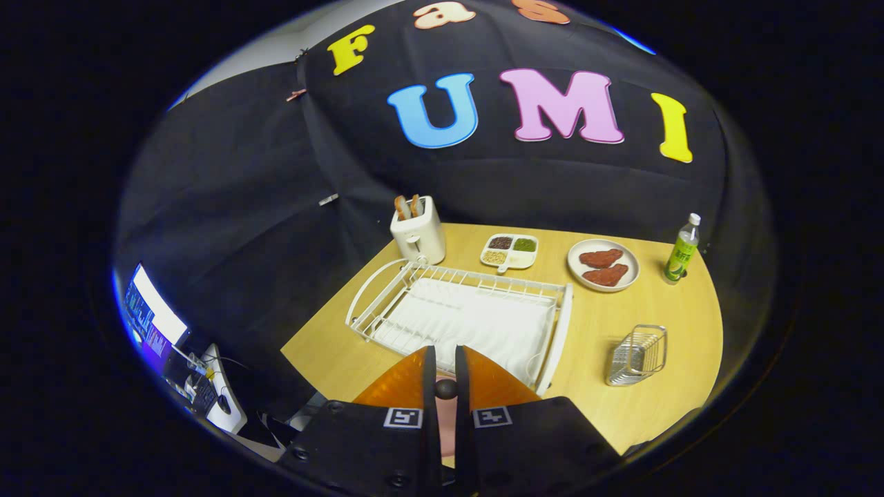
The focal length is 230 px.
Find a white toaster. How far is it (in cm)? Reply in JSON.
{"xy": [418, 235], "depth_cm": 58.5}
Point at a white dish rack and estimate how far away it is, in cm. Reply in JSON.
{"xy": [446, 308], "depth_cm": 50.4}
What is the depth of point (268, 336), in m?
0.721
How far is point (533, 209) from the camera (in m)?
0.735
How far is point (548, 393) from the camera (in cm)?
29.4
